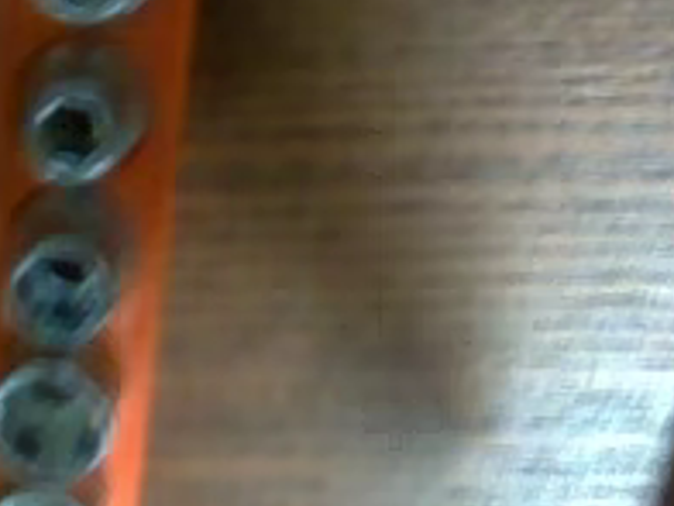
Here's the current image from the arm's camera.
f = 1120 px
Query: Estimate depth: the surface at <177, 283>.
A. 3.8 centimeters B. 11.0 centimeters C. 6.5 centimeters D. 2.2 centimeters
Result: B.
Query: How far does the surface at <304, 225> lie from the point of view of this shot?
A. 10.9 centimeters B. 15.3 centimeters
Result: A.
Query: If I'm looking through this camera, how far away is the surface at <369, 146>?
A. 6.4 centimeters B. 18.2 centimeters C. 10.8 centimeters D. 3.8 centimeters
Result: C.
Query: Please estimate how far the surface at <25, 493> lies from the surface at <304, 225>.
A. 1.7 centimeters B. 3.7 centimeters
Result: B.
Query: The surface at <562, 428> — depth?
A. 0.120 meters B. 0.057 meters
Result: A.
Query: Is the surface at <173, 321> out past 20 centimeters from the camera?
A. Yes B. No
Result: B.
